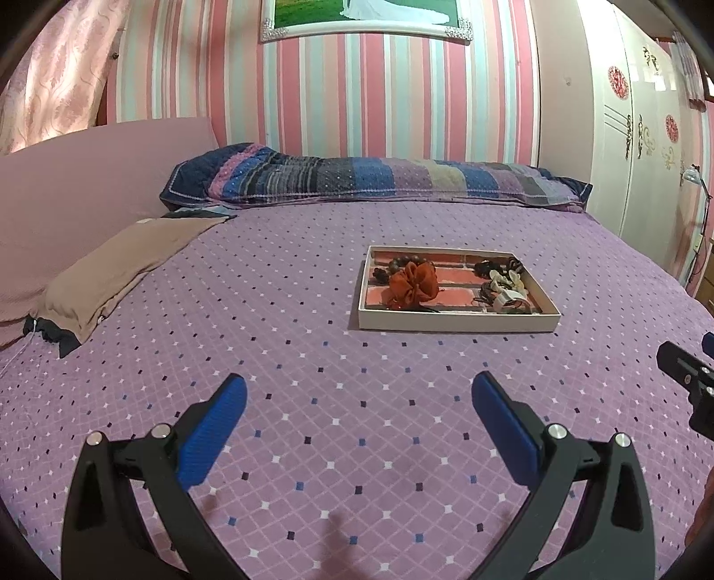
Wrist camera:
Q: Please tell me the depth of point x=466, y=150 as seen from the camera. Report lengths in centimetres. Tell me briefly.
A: The depth of point x=466, y=150 is 155.9 centimetres.
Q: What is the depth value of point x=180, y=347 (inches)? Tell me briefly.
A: Point x=180, y=347 has a depth from the camera of 14.1 inches.
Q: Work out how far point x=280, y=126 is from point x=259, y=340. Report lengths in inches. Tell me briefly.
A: The estimated distance from point x=259, y=340 to point x=280, y=126 is 65.3 inches.
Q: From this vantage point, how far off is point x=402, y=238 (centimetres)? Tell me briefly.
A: The camera is separated from point x=402, y=238 by 71.1 centimetres.
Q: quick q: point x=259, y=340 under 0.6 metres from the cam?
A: yep
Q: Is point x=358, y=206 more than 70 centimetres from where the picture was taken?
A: yep
